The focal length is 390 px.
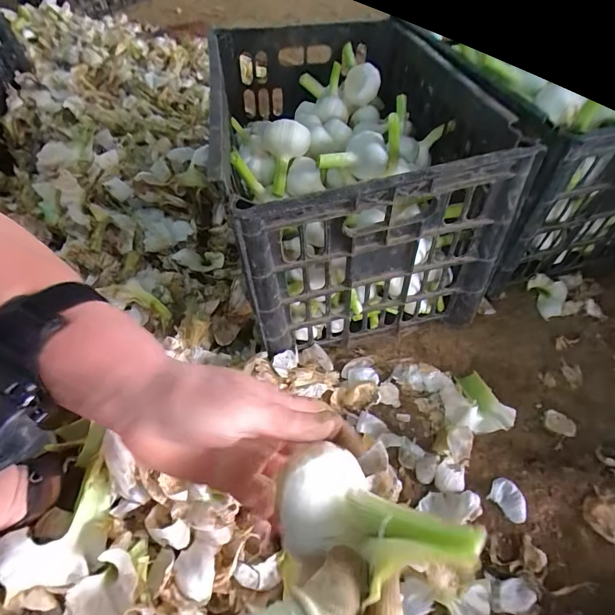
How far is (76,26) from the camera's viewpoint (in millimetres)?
1245

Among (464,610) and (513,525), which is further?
(513,525)

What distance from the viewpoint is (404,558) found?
156 millimetres

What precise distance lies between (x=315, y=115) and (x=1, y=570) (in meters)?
0.595

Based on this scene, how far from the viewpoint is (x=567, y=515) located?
43.4 cm

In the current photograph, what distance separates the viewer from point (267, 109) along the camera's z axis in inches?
26.68

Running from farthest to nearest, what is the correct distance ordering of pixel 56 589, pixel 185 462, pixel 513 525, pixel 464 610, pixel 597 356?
pixel 597 356, pixel 513 525, pixel 464 610, pixel 56 589, pixel 185 462

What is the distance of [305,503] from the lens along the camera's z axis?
187 millimetres

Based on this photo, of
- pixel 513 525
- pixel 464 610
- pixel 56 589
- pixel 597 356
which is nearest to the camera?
pixel 56 589

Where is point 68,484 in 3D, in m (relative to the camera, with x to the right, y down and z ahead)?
(-0.238, 0.176, 0.384)

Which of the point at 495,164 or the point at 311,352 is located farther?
the point at 311,352

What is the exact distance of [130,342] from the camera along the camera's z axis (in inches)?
8.67

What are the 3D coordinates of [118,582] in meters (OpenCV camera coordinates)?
(-0.167, 0.244, 0.342)

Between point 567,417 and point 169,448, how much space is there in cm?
49.6

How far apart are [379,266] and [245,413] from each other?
11.20 inches

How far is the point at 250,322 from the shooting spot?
0.558 metres

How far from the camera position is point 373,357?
544mm

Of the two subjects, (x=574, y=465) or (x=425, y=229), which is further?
(x=574, y=465)

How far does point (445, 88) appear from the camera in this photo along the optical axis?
0.543m

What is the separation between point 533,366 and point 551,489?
15.9 cm

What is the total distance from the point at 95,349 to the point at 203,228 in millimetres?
472

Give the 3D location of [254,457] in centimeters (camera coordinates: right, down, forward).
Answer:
(-3.4, 9.6, 24.6)

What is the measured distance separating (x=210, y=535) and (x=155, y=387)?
0.777 feet
